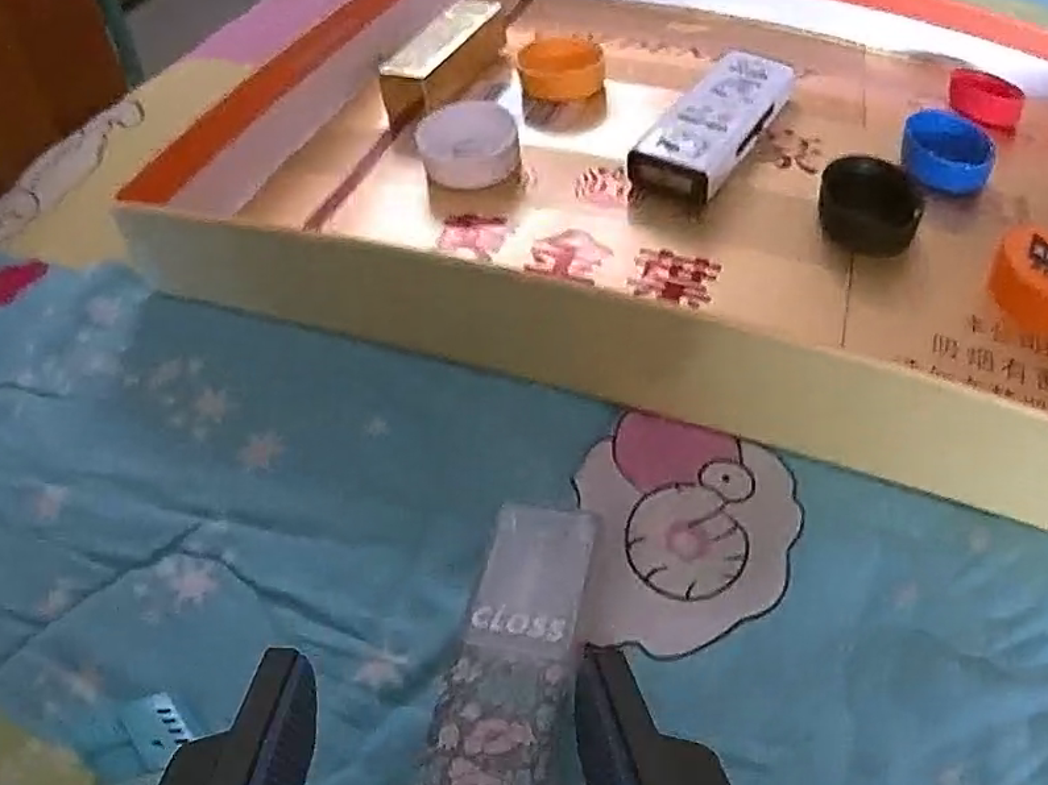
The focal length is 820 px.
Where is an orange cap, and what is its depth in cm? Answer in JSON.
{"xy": [563, 67], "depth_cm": 24.4}
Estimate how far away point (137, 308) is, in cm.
21.5
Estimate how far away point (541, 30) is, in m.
0.296
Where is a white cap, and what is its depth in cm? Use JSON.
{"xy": [468, 146], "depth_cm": 22.3}
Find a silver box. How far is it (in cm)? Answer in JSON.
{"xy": [712, 127], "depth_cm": 21.1}
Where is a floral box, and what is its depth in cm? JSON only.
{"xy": [481, 772], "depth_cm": 11.5}
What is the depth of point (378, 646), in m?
0.149
